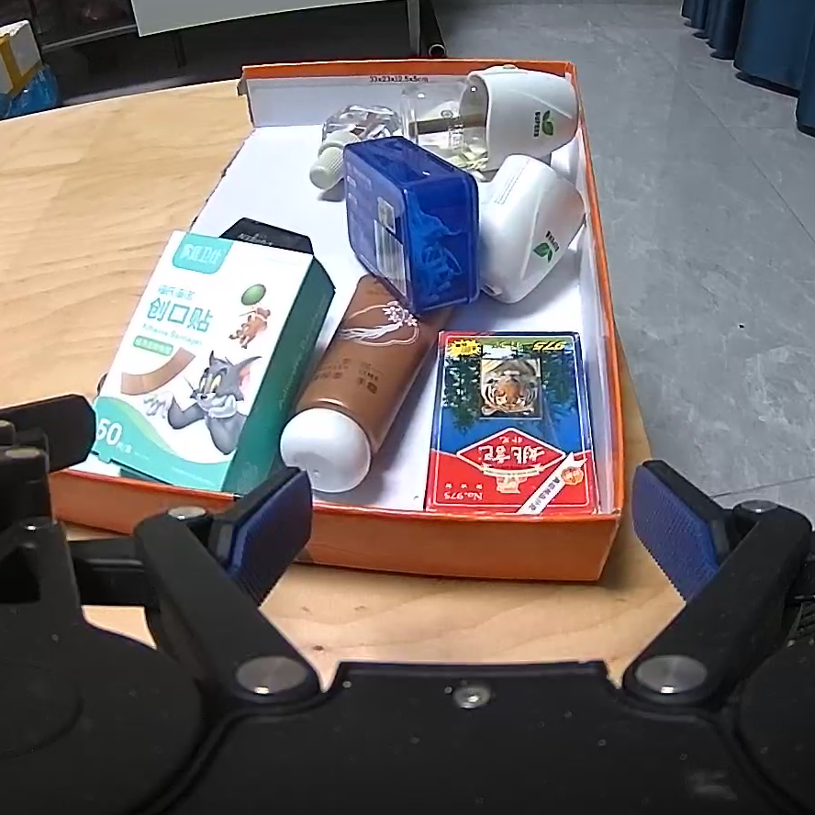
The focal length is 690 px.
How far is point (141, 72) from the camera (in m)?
1.523
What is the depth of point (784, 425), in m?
0.736
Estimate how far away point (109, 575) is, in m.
0.080
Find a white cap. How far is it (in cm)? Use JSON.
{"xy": [321, 440], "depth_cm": 23.1}
